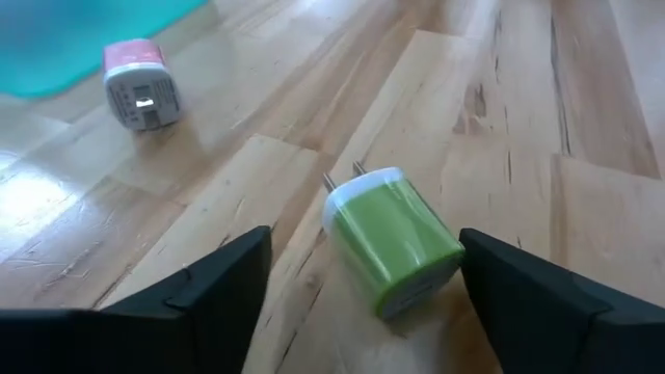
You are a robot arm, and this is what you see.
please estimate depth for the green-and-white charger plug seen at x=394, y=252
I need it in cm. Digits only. 8.7
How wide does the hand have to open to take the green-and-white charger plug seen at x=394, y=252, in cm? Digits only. 2.9
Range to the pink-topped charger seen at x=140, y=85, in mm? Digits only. 149
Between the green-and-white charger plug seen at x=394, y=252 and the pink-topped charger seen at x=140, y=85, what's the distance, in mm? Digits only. 135
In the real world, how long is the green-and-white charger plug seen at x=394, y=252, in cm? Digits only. 4.3
